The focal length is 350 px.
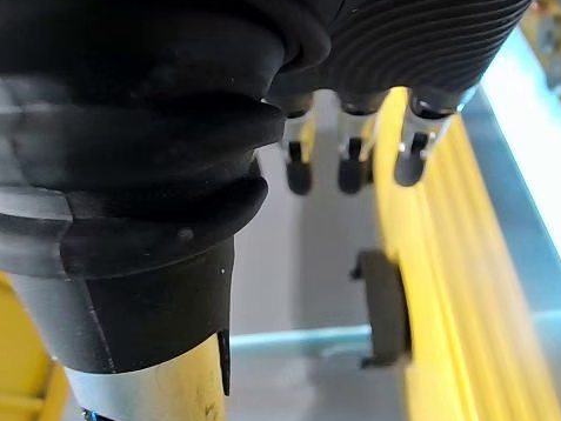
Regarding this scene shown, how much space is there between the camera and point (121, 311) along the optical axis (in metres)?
0.065

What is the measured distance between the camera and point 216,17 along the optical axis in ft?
0.162

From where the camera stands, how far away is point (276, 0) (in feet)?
0.172

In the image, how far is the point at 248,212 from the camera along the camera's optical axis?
2.75 inches

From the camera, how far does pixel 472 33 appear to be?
76mm

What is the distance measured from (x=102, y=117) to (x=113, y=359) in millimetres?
48

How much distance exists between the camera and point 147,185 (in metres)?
0.055

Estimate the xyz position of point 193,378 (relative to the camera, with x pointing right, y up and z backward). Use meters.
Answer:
(-0.020, -0.039, -0.081)

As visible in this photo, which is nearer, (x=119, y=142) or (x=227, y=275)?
(x=119, y=142)

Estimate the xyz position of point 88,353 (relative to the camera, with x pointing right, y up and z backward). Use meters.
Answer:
(-0.036, -0.027, -0.069)

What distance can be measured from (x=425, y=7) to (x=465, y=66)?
26 millimetres

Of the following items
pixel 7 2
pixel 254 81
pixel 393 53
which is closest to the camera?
pixel 7 2

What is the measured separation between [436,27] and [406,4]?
11mm

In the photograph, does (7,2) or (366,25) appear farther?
(366,25)

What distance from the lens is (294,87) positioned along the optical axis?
108mm

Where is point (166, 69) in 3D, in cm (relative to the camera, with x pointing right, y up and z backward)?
(-1.5, 1.8, -4.8)

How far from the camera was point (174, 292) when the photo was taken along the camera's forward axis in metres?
0.067

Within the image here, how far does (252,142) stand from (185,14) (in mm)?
21

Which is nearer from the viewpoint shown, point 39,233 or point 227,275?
point 39,233

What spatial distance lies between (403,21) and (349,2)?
0.014 meters

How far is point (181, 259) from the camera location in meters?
0.062

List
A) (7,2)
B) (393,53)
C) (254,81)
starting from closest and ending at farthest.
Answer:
(7,2) → (254,81) → (393,53)
